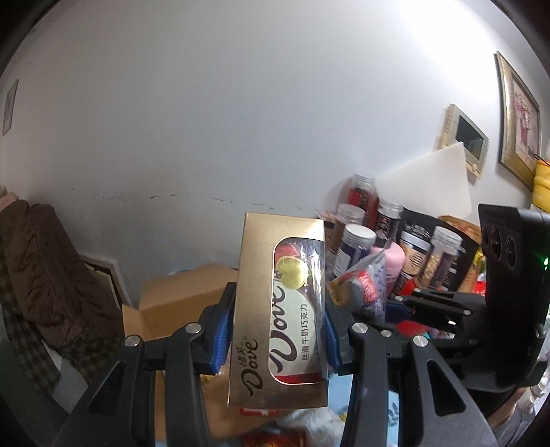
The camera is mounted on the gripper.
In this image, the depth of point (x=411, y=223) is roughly 442 millimetres.
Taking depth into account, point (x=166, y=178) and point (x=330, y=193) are 449 millimetres apart.
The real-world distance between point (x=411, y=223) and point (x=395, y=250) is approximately 92 millimetres.
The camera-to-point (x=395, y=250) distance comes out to 426 millimetres.
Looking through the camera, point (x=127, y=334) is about 209 millimetres away.
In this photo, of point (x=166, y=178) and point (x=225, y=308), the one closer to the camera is point (x=225, y=308).
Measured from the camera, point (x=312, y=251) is 105 millimetres away.
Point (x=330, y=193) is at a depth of 526 millimetres.
